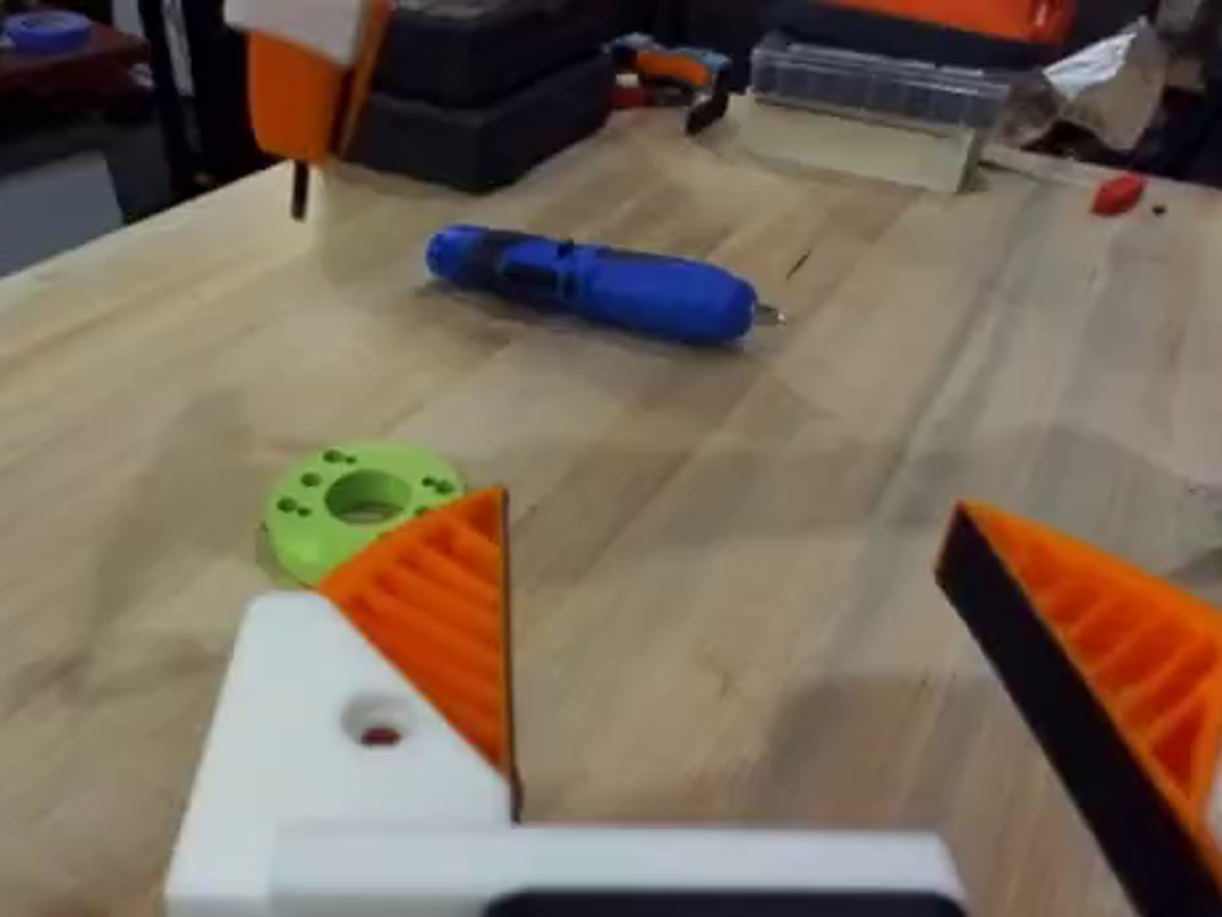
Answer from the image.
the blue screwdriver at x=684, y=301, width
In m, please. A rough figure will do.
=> 0.04
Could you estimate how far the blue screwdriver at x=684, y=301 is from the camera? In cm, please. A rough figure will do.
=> 55
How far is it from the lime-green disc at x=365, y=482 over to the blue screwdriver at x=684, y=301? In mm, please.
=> 222
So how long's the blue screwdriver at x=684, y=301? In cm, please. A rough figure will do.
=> 22
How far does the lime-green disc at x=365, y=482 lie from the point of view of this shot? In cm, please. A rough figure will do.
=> 44
